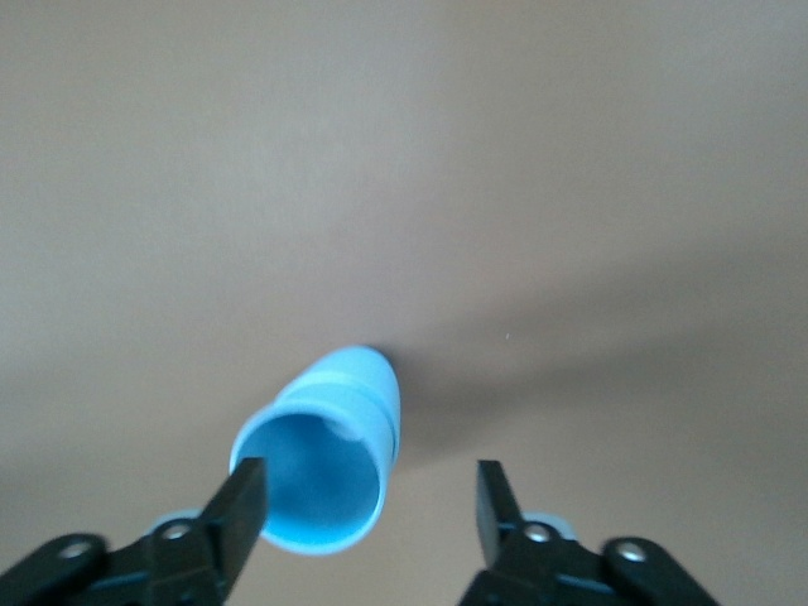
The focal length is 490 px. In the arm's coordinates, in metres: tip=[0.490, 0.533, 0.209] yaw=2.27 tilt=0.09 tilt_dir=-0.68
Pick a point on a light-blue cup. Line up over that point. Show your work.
Light-blue cup: at (337, 413)
Spot straight below the gripper: (415, 345)
Gap right in the image ~ -0.025 m
Gap up in the image ~ 0.003 m
Image right, in the arm's axes = (cos(yaw), sin(yaw)) = (cos(2.27), sin(2.27)) = (-0.644, 0.765)
Image up, in the arm's axes = (-sin(yaw), cos(yaw)) = (-0.765, -0.644)
Move = gap right * image right + gap up * image up = -0.025 * (-0.644, 0.765) + 0.003 * (-0.765, -0.644) = (0.014, -0.021) m
New position = tip + move = (0.490, 0.533) + (0.014, -0.021) = (0.504, 0.512) m
Distance to move = sqrt(0.014**2 + (-0.021)**2) = 0.025 m
Already lined up (within 0.02 m)? 0.025 >= 0.02, so no
